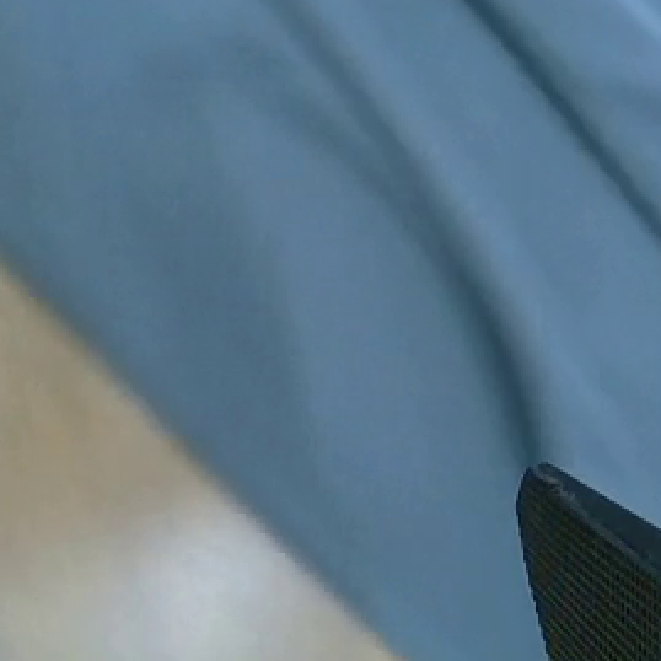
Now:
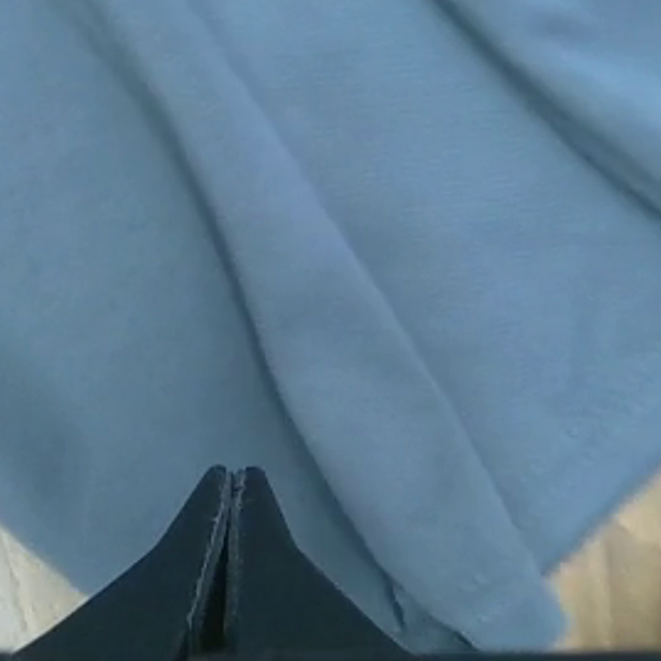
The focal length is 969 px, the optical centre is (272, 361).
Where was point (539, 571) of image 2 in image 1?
hidden
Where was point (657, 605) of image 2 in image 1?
out of view
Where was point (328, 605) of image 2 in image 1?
on the gripper
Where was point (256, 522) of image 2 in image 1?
on the gripper
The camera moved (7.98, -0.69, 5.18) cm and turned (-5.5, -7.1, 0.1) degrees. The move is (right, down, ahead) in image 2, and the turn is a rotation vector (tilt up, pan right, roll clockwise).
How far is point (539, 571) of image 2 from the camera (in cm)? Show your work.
In image 1: hidden, so can't triangulate
Depth ≈ 20.8 cm
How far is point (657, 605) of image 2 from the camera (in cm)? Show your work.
In image 1: out of view, so can't triangulate
Depth ≈ 21.7 cm
